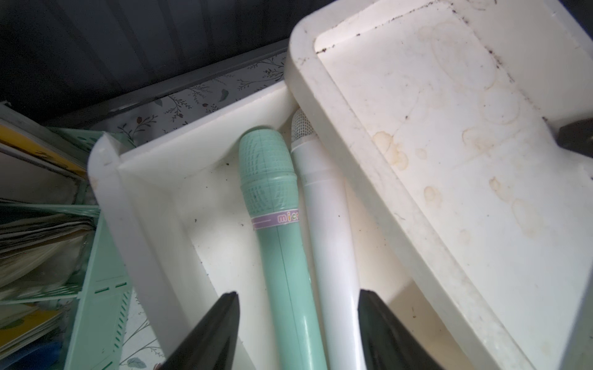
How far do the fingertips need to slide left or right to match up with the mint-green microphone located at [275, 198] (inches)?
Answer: 0.5 left
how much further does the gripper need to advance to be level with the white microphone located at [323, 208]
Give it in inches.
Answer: 2.5
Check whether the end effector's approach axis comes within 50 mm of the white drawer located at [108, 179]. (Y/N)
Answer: N
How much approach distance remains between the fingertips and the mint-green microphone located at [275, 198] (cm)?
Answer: 6.0
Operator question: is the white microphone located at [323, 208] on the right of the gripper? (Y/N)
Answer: Y
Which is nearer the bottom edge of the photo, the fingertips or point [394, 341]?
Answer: point [394, 341]
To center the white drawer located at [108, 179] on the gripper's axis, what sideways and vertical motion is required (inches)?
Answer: 4.1 left, 1.5 up
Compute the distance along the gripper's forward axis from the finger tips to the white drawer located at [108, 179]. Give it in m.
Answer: 0.041
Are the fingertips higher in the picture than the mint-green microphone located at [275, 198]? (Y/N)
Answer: N
